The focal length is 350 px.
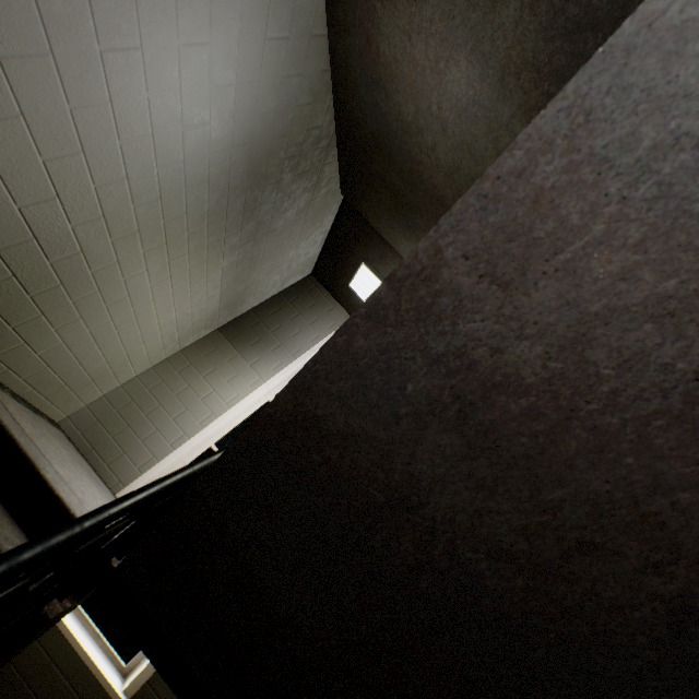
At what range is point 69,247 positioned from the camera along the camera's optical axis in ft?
6.35

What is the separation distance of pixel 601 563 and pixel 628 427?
309 mm

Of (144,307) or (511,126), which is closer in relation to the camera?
(511,126)

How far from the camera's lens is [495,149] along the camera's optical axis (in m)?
1.70

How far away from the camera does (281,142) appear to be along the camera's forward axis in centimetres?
250

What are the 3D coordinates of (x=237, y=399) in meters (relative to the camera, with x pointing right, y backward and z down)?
(-1.27, -3.95, 0.56)

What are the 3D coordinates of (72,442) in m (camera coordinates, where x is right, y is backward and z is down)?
(-2.52, -3.18, 0.85)

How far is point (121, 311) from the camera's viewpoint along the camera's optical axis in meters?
2.69

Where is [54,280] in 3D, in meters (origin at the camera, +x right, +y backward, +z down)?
(-1.72, -2.03, -0.40)

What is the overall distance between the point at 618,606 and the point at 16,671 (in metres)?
3.95

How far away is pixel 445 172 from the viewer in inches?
83.6

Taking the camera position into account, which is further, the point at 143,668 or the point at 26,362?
the point at 143,668

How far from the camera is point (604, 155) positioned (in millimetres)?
559

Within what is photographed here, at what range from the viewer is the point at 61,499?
65.1 inches

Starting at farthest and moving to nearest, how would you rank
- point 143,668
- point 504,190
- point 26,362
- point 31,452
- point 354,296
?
point 354,296
point 143,668
point 26,362
point 31,452
point 504,190

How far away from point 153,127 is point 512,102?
1.69 m

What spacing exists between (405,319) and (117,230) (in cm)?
210

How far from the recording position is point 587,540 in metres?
0.72

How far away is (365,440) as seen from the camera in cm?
87

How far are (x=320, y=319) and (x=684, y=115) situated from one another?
14.4ft

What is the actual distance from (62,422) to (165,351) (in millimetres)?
1084

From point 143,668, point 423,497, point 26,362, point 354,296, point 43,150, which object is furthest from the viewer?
point 354,296

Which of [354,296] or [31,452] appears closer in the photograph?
[31,452]
